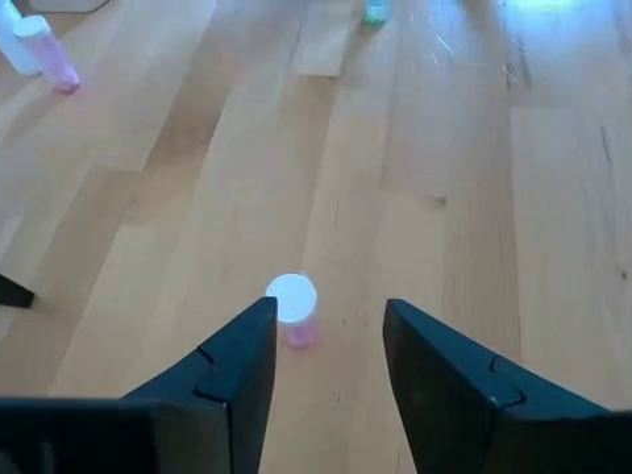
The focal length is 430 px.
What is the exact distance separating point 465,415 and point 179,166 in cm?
31.5

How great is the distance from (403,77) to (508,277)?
0.196 m

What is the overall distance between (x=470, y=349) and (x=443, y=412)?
0.038ft

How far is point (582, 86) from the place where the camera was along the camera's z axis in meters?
0.365

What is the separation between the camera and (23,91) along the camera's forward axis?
38.8 cm

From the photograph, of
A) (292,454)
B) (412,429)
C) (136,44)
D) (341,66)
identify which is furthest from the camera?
(136,44)

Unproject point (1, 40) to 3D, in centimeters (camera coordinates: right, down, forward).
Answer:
(-28.3, -17.8, 36.5)

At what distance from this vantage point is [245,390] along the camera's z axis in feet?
0.221

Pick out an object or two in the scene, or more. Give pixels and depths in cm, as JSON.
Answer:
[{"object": "white cap", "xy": [290, 310], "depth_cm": 21.4}]

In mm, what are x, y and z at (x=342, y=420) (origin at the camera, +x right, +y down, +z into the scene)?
(15, 106, 245)

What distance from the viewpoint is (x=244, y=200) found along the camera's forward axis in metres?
0.320

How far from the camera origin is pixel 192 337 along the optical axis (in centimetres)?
27.1

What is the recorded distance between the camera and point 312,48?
1.314 ft

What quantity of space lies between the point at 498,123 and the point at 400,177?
0.314ft

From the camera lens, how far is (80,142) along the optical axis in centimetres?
35.3

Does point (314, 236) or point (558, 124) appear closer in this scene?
point (314, 236)

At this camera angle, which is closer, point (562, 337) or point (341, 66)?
point (562, 337)

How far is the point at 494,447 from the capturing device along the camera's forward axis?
0.058 m
